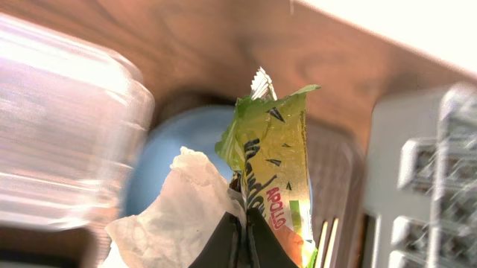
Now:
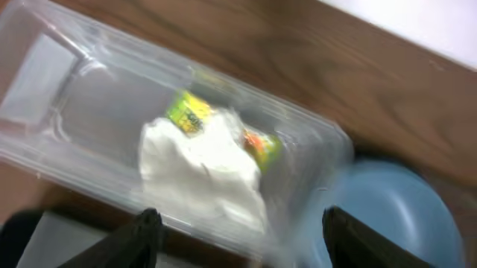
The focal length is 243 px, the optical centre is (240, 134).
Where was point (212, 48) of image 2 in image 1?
out of view
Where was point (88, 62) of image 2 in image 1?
out of view
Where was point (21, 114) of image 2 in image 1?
out of view
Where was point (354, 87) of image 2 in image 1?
[205, 32]
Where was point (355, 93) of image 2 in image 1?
[207, 38]
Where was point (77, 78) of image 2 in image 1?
out of view
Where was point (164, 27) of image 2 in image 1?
out of view
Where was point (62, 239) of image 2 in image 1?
out of view
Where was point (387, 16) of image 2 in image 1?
out of view
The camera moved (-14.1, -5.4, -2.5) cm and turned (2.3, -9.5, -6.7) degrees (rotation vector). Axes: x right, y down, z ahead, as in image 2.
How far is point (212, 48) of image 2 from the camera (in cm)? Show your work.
Match in image 1: out of view, so can't triangulate
Estimated depth: about 32.6 cm
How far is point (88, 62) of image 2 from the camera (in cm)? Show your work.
Match in image 1: out of view, so can't triangulate
Estimated depth: about 30.3 cm
